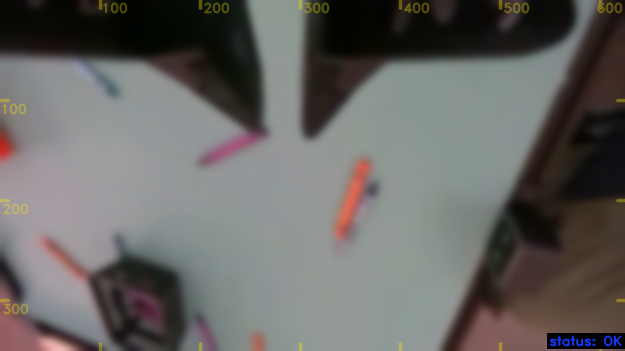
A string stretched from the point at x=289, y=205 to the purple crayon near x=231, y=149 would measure 7.8 cm.
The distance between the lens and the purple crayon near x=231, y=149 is 29.9 cm.
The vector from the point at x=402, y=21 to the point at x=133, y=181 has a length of 39.9 cm.
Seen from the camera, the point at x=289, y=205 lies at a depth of 31.4 cm.
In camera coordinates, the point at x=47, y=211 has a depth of 46.1 cm.
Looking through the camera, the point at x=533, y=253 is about 20.3 cm away.
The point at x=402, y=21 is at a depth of 3.7 cm.
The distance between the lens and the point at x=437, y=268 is 29.2 cm.
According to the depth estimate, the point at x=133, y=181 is 37.1 cm from the camera.
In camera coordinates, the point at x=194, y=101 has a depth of 29.3 cm.
